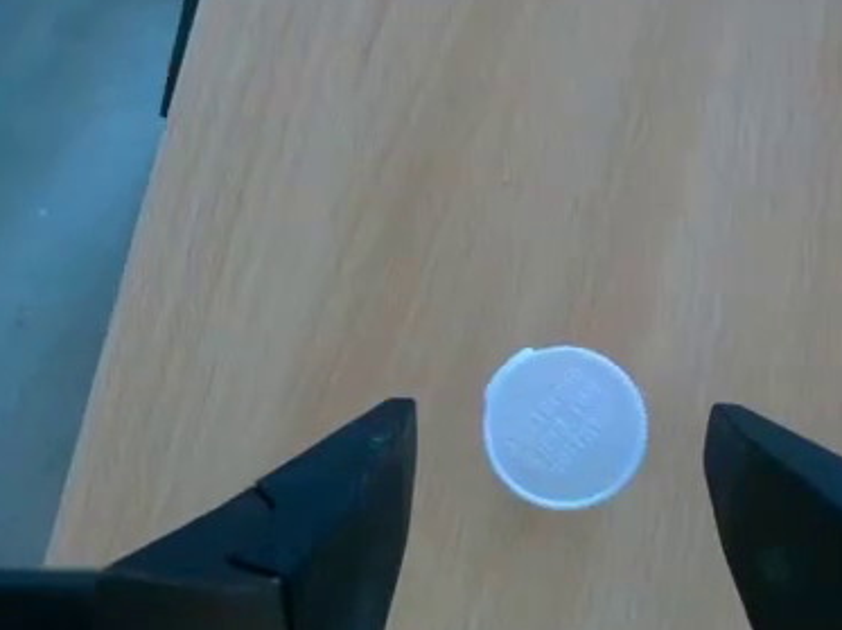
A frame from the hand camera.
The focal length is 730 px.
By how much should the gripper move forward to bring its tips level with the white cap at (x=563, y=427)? about 0.009 metres
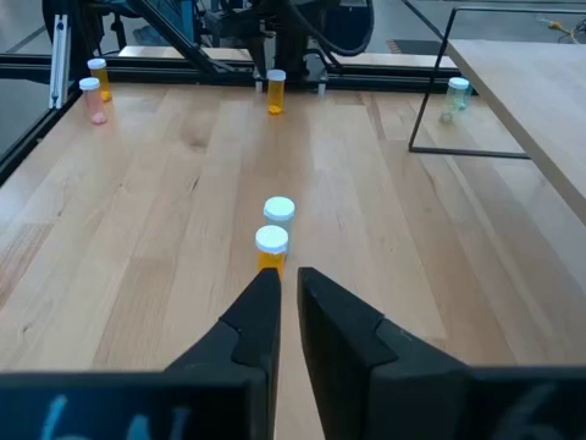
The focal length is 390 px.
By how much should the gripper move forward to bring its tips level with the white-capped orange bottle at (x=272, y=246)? about 0.190 metres
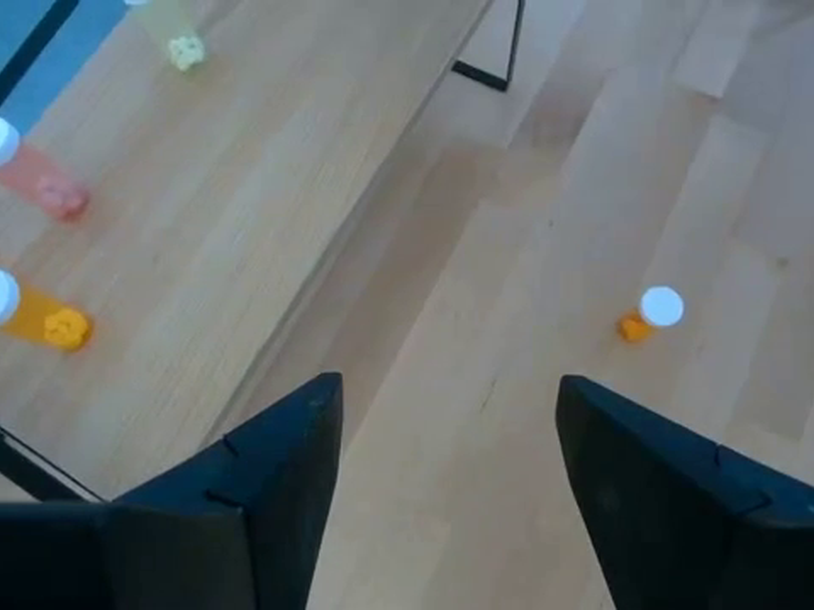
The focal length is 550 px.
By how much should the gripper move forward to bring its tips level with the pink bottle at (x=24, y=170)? about 0.172 metres
